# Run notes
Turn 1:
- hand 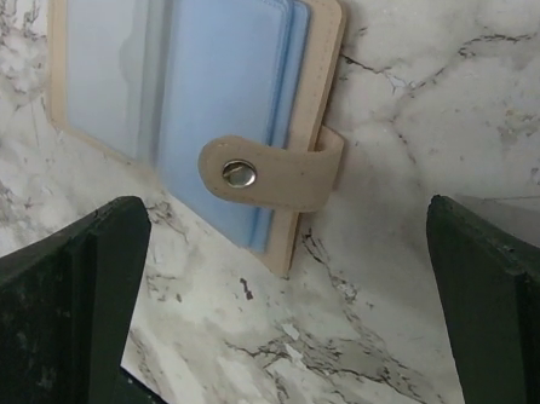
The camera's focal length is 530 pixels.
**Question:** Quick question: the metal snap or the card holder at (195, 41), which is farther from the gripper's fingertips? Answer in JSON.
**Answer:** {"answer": "card holder"}

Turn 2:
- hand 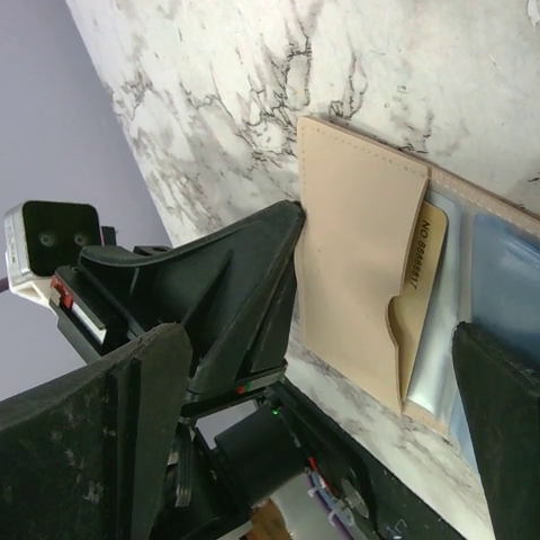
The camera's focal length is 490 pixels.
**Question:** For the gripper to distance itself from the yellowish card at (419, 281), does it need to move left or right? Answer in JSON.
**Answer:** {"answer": "left"}

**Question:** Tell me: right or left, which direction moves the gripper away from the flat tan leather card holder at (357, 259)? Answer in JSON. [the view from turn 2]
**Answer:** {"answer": "left"}

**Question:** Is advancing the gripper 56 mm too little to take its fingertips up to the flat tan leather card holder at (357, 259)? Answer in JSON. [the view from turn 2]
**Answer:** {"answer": false}

